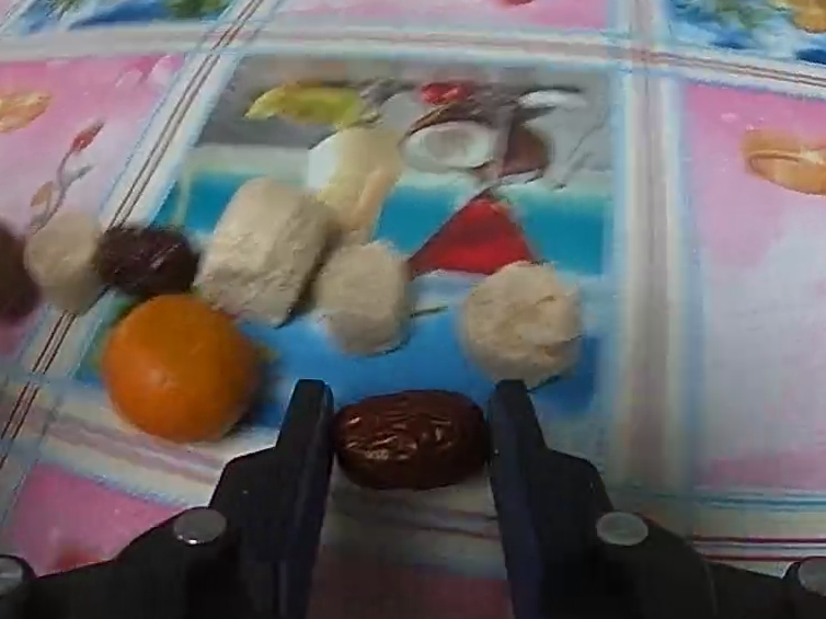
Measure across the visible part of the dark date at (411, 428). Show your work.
Actual span ≈ 1.8 cm
Edge pixels: (411, 391), (411, 489)
Span in pixels = 489 - 391 = 98 px
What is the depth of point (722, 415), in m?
0.127
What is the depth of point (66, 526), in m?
0.123
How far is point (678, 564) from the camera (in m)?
0.068
